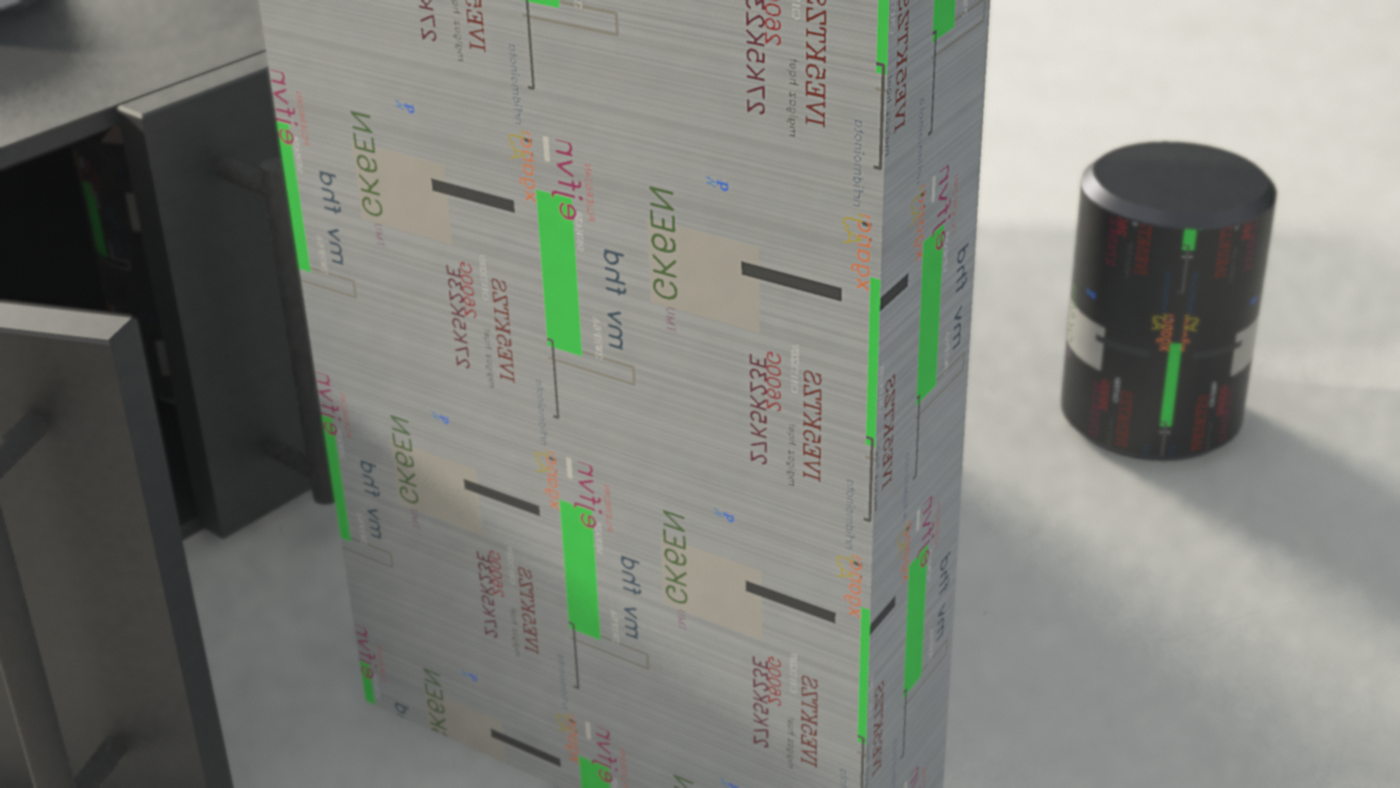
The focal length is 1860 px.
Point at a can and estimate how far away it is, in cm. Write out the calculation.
Location: (1165, 297)
Edges: (1140, 458), (1185, 141)
Apparent size = √((1185 - 1140)² + (458 - 141)²) = 320 px
True size ≈ 12.6 cm
Distance from the camera = focal length · true size / apparent size = 1860 · 12.6 / 320 = 73.2 cm
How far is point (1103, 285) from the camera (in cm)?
71.4
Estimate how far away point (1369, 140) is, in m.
1.00
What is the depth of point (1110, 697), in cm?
62.3
